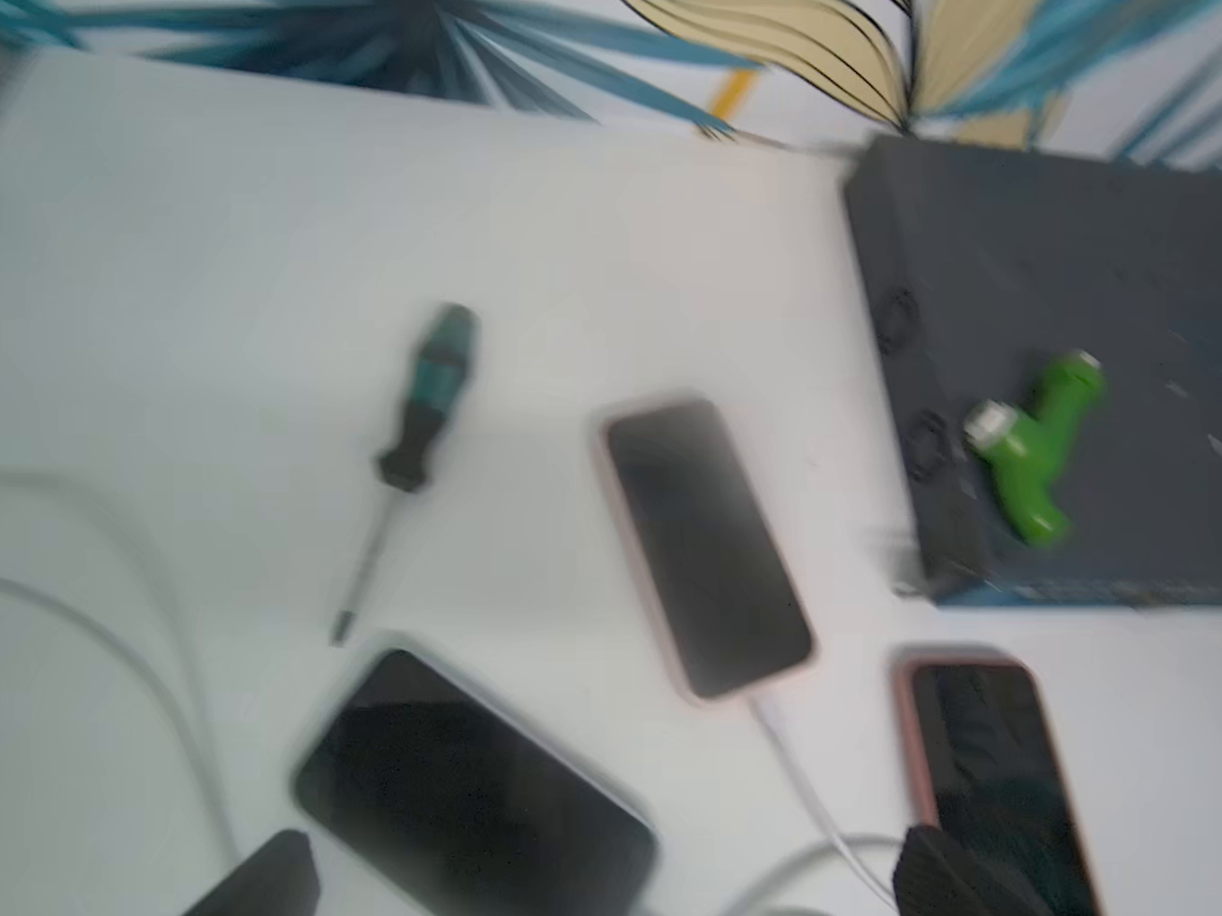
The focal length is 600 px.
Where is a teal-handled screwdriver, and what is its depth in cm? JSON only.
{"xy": [446, 350], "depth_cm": 30.5}
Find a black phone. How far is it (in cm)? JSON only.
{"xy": [978, 746], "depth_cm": 29.0}
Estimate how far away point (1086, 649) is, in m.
0.327
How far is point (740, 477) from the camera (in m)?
0.323
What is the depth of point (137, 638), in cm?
26.2
